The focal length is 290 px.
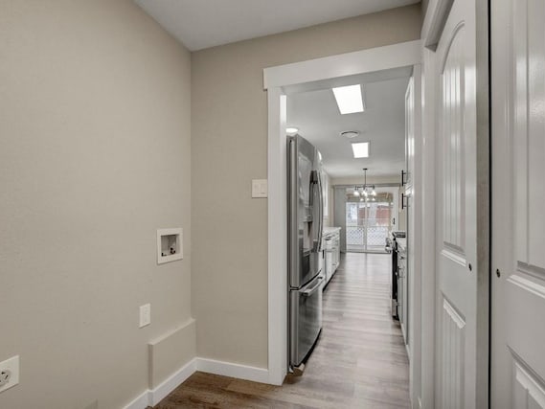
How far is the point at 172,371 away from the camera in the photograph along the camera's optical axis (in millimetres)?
2005

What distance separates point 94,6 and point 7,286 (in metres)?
1.41

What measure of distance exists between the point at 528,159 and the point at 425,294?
3.72ft

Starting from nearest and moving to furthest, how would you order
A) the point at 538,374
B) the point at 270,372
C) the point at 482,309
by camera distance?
the point at 538,374 → the point at 482,309 → the point at 270,372

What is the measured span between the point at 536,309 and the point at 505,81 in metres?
0.57

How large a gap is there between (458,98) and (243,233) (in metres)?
1.53

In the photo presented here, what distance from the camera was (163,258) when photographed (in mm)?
1985

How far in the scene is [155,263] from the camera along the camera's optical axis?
1.92m

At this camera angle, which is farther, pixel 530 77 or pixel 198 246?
pixel 198 246

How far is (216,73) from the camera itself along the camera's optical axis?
7.26ft

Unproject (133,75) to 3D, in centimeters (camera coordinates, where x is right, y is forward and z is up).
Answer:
(-84, 178, 79)

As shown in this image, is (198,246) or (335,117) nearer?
(198,246)

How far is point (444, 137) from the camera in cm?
129

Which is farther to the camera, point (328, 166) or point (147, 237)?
point (328, 166)

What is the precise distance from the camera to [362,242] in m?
9.84

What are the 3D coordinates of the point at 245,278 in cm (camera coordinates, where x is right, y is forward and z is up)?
(-19, 212, -54)

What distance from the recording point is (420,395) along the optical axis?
1625 millimetres

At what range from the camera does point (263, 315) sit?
207 centimetres

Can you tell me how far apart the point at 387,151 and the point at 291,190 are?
420 centimetres

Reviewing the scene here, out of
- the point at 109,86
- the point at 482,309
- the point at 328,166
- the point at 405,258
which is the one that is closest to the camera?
the point at 482,309

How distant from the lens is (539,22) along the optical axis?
58cm

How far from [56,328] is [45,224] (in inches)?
18.7

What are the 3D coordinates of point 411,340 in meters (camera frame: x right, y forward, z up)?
(0.86, 1.75, -0.84)
